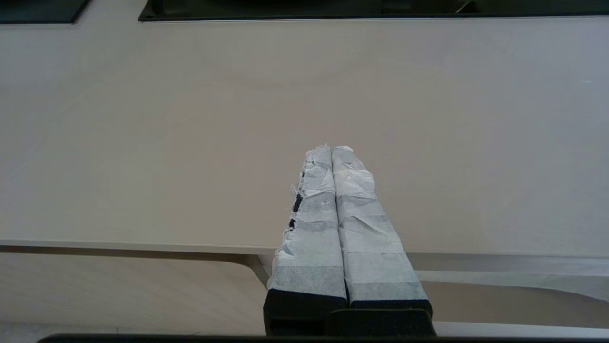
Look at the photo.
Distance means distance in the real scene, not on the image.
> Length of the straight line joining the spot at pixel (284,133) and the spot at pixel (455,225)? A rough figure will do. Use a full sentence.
The spot at pixel (455,225) lies at a distance from the spot at pixel (284,133) of about 16 cm.
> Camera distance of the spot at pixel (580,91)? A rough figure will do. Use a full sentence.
Along the camera's viewing axis, the spot at pixel (580,91) is 30 cm out.
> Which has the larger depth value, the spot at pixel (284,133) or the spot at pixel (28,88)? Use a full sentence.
Of the two, the spot at pixel (284,133) and the spot at pixel (28,88), the farther is the spot at pixel (28,88).
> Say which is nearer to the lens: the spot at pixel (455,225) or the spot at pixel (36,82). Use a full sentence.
Looking at the spot at pixel (455,225) and the spot at pixel (36,82), the camera sits closer to the spot at pixel (455,225).
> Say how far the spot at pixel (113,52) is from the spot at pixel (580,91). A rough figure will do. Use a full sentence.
The vector from the spot at pixel (113,52) to the spot at pixel (580,91) has a length of 50 cm.
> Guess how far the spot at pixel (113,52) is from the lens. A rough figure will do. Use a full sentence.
The range from the camera to the spot at pixel (113,52) is 36 cm.
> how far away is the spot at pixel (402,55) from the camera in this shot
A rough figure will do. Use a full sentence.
The distance between the lens and the spot at pixel (402,55) is 34 cm.
